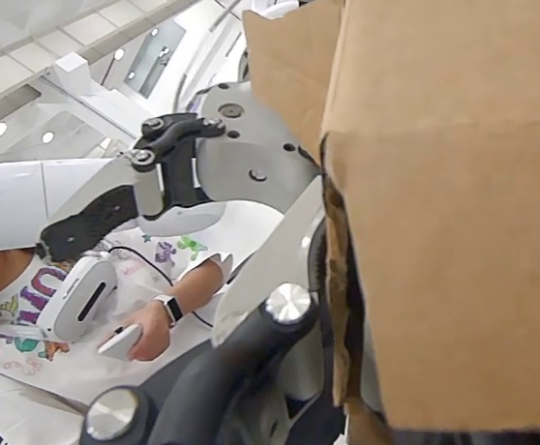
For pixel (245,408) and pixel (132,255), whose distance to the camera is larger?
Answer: Pixel (132,255) is the more distant one.
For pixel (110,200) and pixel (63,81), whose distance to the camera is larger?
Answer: Pixel (63,81) is the more distant one.
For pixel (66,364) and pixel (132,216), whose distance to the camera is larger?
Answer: Pixel (66,364) is the more distant one.
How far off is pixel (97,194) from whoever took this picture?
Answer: I'd estimate 7.8 inches.
